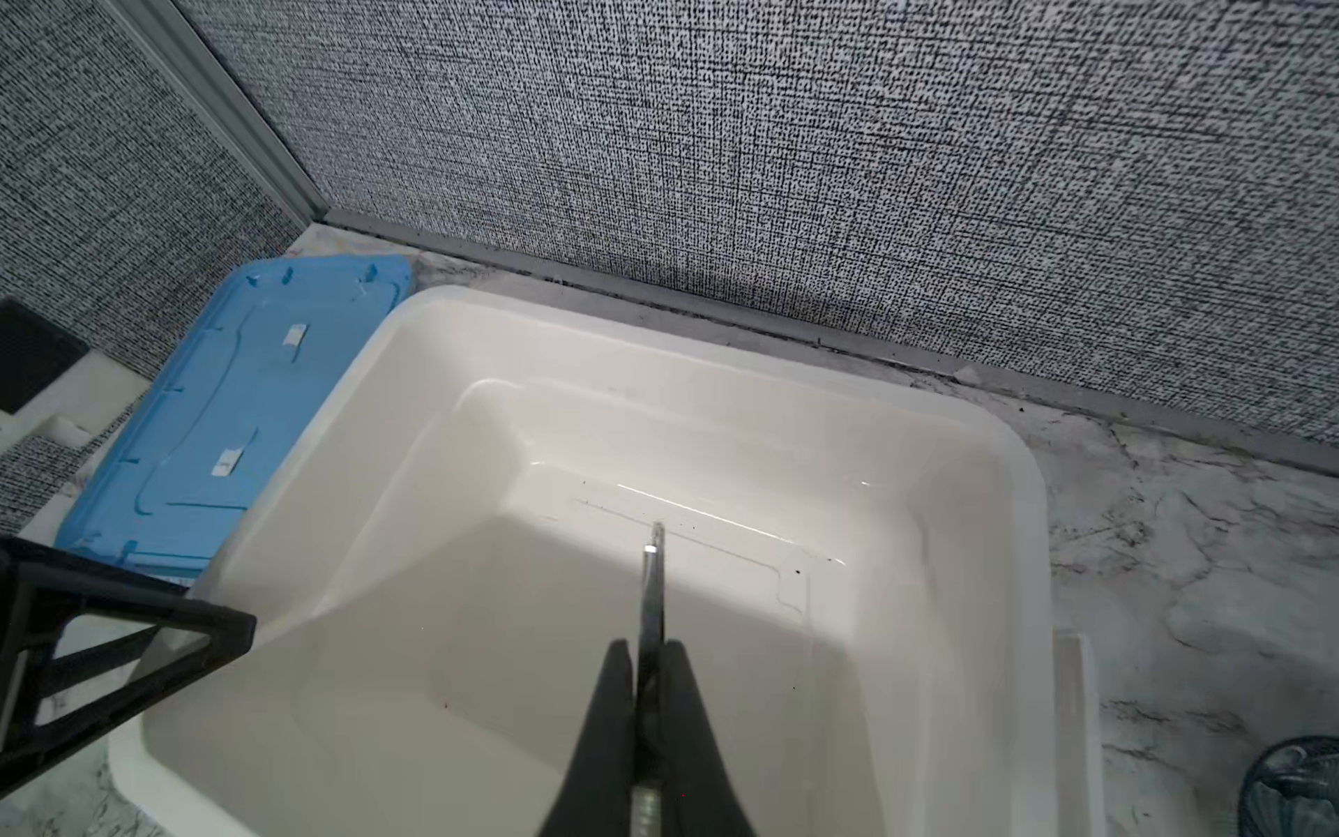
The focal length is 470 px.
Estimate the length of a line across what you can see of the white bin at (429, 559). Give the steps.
Actual size ~ 34.6 cm
Edges: (213, 562), (1047, 562)
Size in pixels = 1047 - 213 = 834 px
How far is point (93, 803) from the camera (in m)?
0.326
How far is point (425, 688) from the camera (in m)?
0.332
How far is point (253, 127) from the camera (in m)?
0.563
